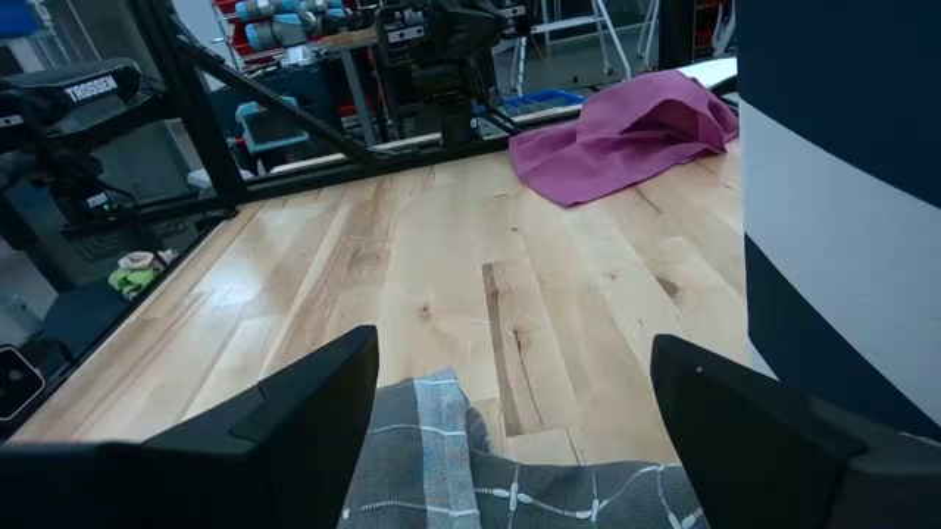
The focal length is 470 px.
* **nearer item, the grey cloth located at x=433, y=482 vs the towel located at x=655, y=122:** grey cloth
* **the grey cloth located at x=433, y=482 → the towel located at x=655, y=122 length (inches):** 16.9
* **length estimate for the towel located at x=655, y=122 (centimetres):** 23.0
